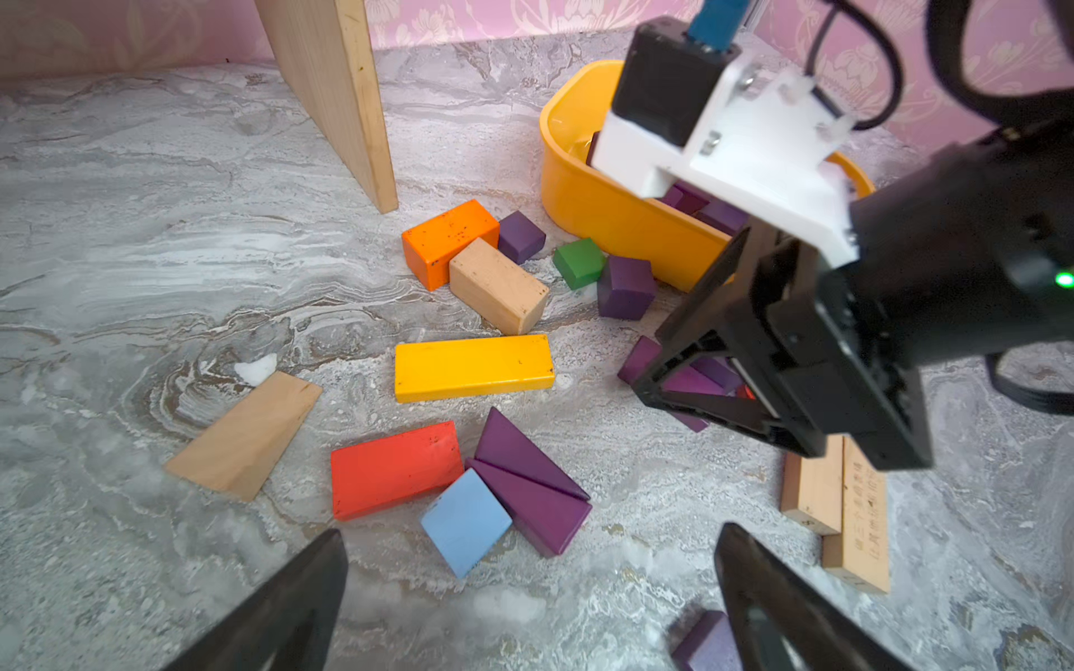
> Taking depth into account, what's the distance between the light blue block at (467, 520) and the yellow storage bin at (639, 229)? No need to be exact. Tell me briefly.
It's about 20 centimetres.
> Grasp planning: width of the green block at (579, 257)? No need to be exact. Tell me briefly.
Looks like 3 centimetres.
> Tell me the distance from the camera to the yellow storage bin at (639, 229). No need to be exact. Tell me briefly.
26 centimetres from the camera.
